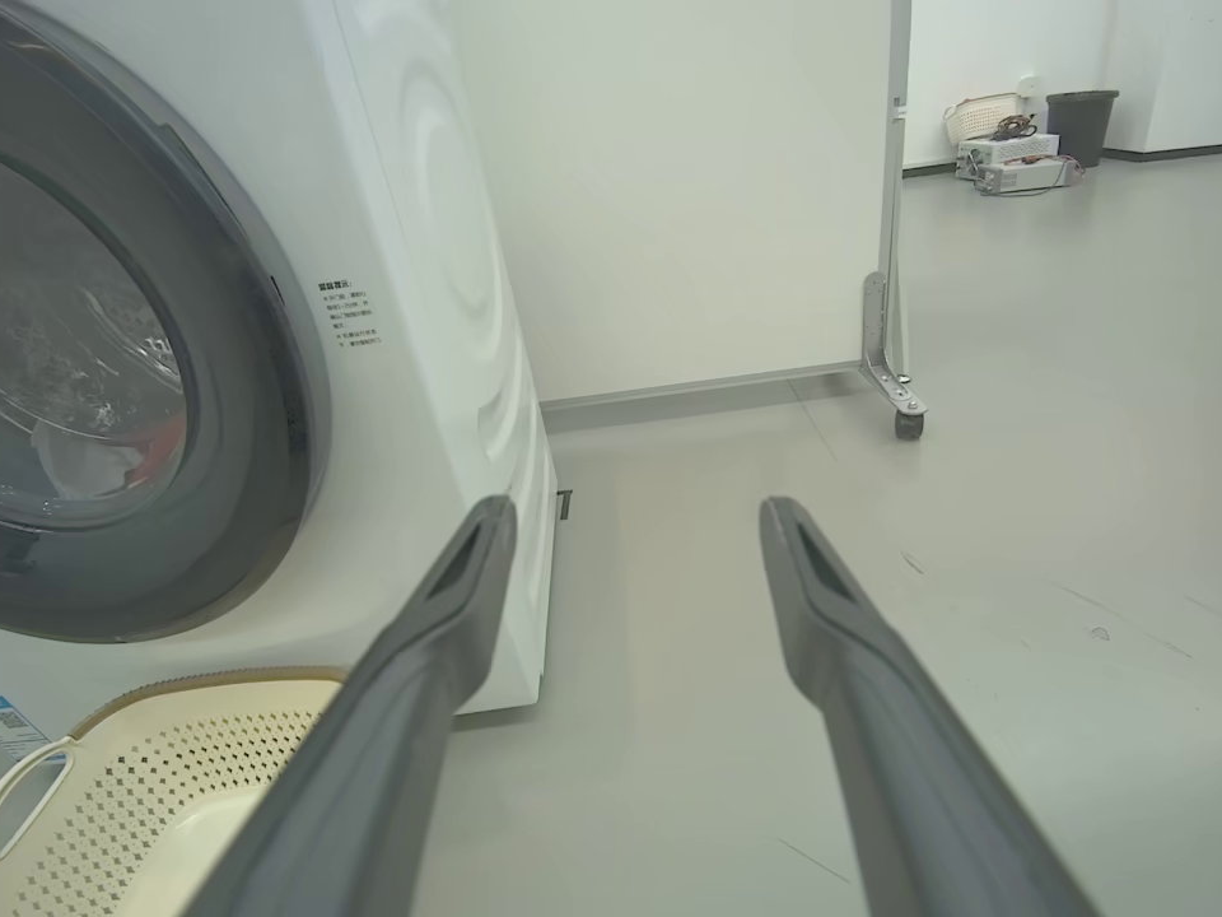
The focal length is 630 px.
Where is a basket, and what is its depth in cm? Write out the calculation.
Position in the image: (973, 119)
Edges: (946, 127), (1021, 104)
Size in the image = sqrt((1021 - 946)^2 + (127 - 104)^2) = 78 px
Actual size ≈ 31.8 cm
Distance = focal length * actual size / size in the image = 630 * 31.8 / 78 = 256.8 cm
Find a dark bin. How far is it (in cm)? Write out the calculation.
Position in the image: (1080, 110)
Edges: (1082, 92), (1082, 164)
Size in the image = 164 - 92 = 72 px
Actual size ≈ 26.3 cm
Distance = focal length * actual size / size in the image = 630 * 26.3 / 72 = 230.1 cm
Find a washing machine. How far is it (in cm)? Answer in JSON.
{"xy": [203, 405], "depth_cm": 43.3}
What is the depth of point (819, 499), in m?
0.925
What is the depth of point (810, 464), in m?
1.012
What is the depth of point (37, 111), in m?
0.324
